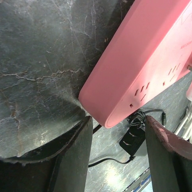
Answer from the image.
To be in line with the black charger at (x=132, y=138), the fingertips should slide 1.8 cm right.
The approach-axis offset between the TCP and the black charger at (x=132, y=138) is 1.8 cm.
